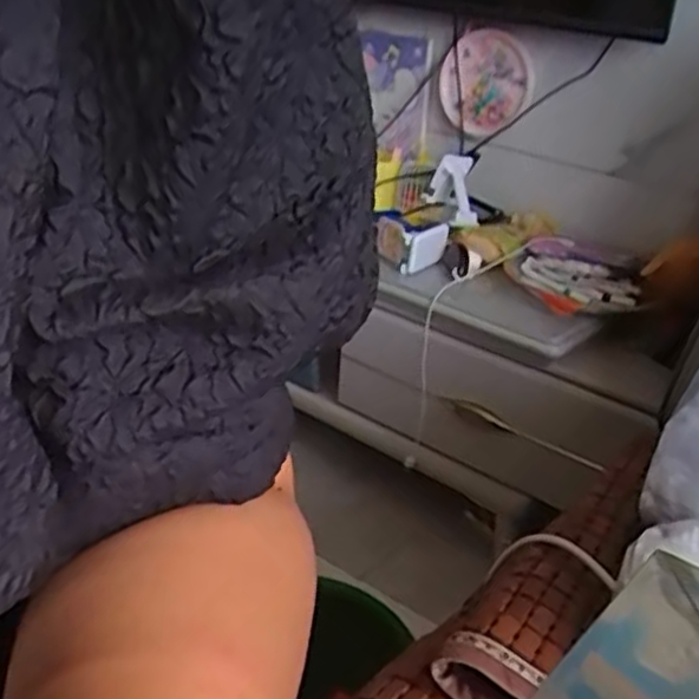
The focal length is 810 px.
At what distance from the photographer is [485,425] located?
1.340 m

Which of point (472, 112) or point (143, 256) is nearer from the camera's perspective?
point (143, 256)

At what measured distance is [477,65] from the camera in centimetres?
148.1

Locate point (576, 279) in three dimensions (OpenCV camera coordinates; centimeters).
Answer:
(38.1, -11.8, 134.9)

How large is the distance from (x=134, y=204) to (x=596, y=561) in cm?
59.3

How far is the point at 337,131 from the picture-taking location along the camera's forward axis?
0.719ft

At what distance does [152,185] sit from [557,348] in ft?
3.609

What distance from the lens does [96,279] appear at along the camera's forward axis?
193 mm

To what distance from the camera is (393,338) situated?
1.405 meters

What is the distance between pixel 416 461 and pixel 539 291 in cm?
38.3

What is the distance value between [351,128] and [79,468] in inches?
4.54

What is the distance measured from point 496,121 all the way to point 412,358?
1.580 feet

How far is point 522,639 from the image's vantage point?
1.980 feet

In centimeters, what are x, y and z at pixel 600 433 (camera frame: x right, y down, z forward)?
(37.3, 12.6, 119.6)

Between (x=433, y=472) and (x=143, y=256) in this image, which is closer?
(x=143, y=256)

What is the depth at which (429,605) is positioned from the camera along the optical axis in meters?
1.488

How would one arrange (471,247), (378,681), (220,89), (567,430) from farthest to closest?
(471,247)
(567,430)
(378,681)
(220,89)

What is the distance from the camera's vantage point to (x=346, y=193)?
21.7 cm

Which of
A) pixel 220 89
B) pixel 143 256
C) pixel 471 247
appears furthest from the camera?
pixel 471 247

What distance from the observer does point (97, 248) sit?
0.197m

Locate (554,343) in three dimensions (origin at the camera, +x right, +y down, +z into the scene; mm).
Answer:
(311, -10, 1223)

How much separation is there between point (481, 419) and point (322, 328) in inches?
45.51

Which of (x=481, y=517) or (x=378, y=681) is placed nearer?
(x=378, y=681)
